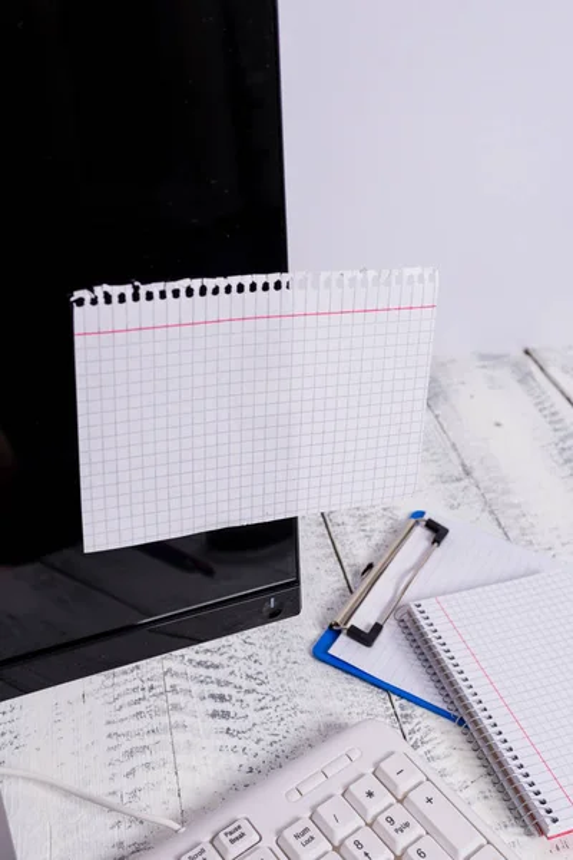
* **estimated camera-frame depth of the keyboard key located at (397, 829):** 551 millimeters
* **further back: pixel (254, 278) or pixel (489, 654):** pixel (489, 654)
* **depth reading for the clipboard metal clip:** 711 millimeters
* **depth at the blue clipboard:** 648 millimeters
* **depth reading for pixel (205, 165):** 527 millimeters
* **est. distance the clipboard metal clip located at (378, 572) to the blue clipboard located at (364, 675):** 77 millimeters
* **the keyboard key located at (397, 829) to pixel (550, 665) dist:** 135 millimeters
